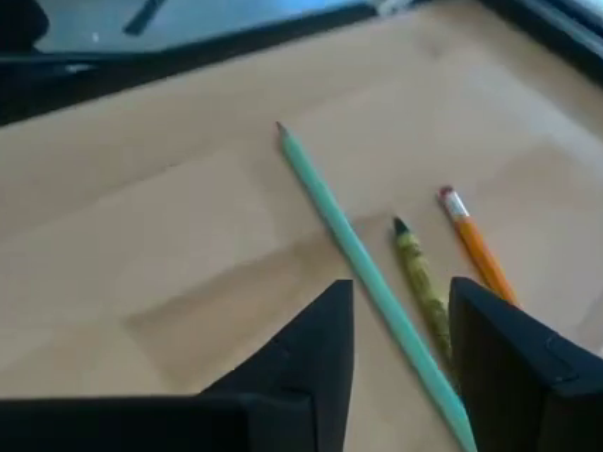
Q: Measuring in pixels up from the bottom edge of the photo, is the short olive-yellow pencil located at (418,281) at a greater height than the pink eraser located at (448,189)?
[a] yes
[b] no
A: [b]
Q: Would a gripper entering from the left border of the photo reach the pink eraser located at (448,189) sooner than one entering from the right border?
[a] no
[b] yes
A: [a]
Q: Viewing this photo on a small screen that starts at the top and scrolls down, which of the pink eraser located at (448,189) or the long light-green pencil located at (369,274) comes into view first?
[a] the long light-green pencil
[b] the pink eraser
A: [b]
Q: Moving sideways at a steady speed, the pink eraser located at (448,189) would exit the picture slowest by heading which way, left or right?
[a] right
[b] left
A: [b]
